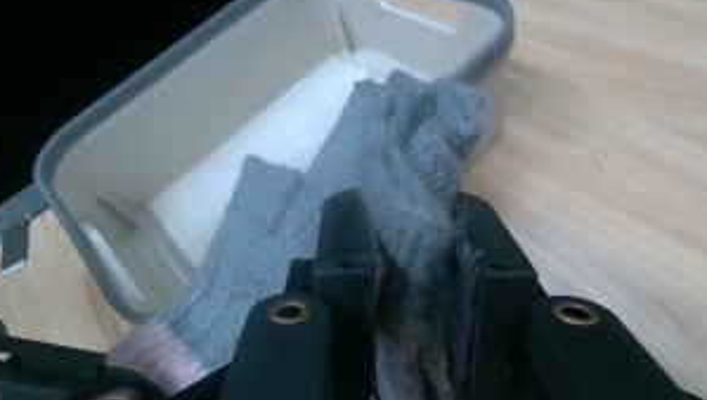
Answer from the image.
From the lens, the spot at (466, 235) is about 8.9 cm away.
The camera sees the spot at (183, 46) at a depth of 35.8 cm.
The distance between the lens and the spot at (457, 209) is 9.9 cm.
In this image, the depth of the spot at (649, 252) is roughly 27.3 cm.
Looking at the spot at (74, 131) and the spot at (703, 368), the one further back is the spot at (74, 131).
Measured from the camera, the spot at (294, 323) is 6.9 cm away.
